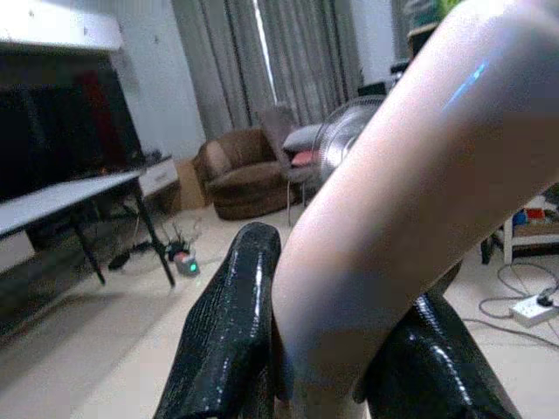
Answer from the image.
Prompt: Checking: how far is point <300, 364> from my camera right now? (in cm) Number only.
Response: 6.3

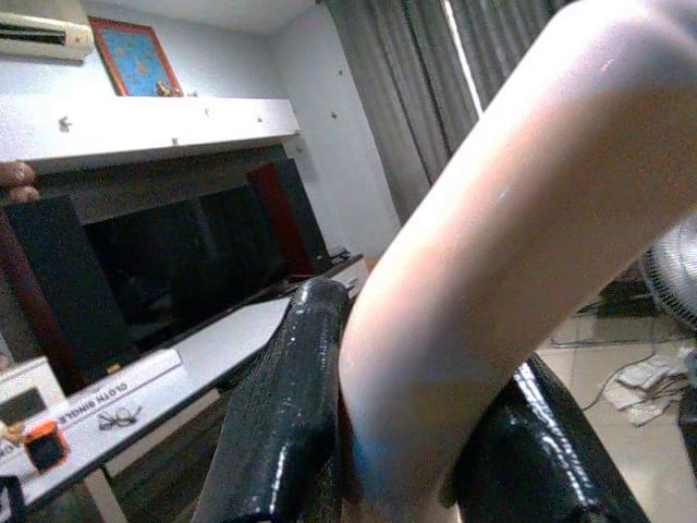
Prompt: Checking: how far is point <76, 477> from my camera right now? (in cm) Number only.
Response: 86.8

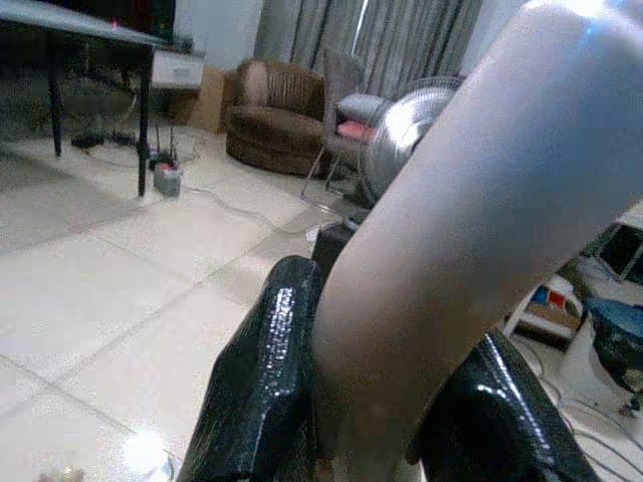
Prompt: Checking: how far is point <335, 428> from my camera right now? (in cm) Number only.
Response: 6.3

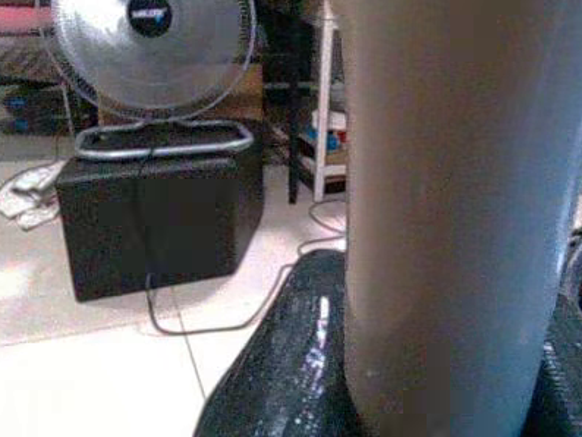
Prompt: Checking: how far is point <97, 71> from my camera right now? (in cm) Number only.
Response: 124.7

